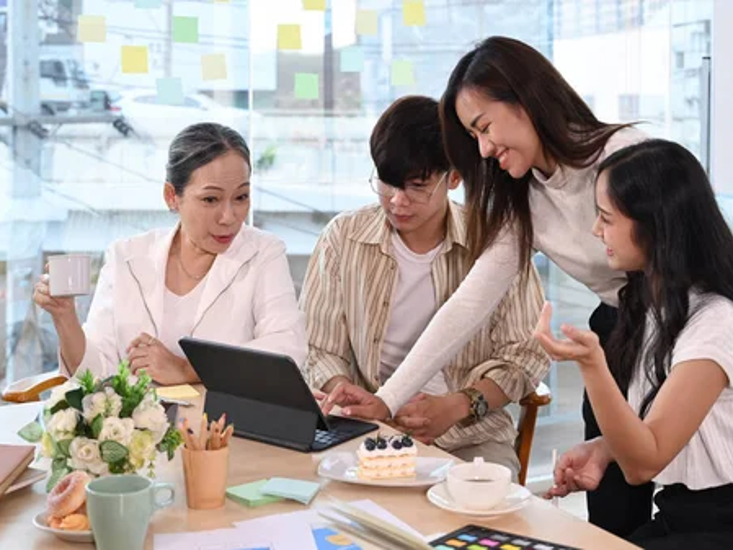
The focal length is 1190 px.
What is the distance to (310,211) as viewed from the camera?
424cm

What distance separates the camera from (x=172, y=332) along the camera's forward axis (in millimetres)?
2755

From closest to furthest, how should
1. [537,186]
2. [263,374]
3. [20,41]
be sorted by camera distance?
[263,374], [537,186], [20,41]

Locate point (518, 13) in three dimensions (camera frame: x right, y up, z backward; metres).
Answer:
(0.56, 0.96, -4.40)

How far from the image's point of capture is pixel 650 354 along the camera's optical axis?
2.17 m

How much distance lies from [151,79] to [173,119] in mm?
154

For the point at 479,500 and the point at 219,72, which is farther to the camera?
the point at 219,72

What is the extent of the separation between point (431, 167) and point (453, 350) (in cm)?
42

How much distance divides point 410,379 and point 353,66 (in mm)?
1831

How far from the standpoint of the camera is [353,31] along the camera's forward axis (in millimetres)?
4152

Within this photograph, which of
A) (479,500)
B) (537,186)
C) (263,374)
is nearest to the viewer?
(479,500)

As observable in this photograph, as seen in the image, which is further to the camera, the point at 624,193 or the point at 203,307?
the point at 203,307

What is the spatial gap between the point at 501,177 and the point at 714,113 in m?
1.78

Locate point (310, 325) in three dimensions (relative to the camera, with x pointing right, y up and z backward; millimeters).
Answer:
(-139, -127, -2990)

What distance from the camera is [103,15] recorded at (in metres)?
3.79

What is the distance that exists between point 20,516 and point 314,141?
254 centimetres

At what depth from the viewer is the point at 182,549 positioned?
1.64 metres

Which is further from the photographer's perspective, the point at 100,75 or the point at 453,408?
the point at 100,75

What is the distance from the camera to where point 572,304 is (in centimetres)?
469

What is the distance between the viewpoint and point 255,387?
7.14 ft

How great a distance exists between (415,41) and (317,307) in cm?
159

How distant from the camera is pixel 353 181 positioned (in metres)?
4.25

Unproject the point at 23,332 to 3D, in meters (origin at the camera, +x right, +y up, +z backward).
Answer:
(-1.13, -0.19, -3.93)
